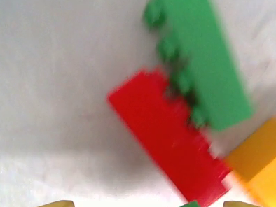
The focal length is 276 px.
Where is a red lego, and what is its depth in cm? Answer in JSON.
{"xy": [168, 136], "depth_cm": 11.0}
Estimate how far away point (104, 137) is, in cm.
14.0
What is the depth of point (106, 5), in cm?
13.2
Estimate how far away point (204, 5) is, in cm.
10.5
